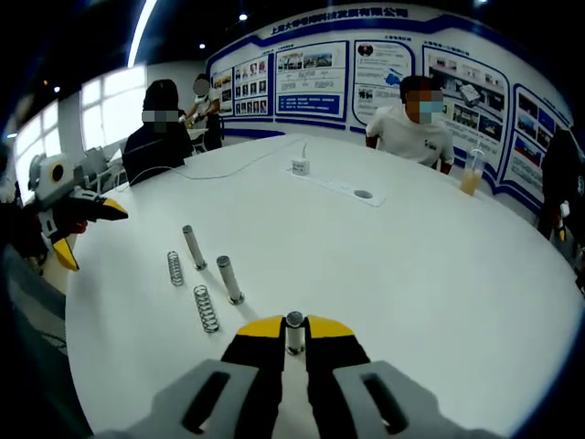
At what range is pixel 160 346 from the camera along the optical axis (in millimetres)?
123

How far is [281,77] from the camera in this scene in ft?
7.134

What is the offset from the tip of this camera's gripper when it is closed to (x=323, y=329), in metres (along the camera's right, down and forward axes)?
(0.009, -0.010, -0.041)

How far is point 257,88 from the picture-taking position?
2.550 meters

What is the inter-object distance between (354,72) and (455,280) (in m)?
2.272

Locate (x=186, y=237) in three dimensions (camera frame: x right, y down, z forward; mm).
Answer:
(-119, 13, 185)

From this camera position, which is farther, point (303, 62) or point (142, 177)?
point (303, 62)

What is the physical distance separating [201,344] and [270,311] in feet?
0.249

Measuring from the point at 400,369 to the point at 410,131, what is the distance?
92.1 cm

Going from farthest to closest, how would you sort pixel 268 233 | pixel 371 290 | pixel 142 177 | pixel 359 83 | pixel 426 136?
pixel 359 83 > pixel 426 136 > pixel 142 177 > pixel 268 233 > pixel 371 290

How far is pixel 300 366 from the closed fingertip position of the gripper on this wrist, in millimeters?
55

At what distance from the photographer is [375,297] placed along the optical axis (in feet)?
0.613

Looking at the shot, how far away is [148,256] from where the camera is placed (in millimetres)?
221

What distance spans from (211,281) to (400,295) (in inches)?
8.54

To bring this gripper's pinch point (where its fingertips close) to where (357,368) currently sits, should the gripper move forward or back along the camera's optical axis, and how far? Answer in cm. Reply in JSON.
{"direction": "back", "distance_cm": 7.4}

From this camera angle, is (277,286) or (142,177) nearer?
(277,286)

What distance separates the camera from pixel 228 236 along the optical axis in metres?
0.269

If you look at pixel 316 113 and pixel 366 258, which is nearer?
pixel 366 258

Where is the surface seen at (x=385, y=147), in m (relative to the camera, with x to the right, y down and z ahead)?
(0.464, -0.404, 0.866)

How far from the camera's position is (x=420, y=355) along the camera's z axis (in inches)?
4.85

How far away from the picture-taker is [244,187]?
41.1 cm

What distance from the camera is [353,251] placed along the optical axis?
24.9 cm

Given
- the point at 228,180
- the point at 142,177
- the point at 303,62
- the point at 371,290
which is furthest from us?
the point at 303,62

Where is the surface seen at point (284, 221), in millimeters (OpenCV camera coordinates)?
(-18, -6, 302)

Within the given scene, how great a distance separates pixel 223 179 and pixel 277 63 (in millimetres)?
2785

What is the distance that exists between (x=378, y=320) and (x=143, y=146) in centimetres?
72.6

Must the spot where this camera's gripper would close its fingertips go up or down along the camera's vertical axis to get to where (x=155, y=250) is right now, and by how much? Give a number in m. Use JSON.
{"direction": "up", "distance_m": 0.025}
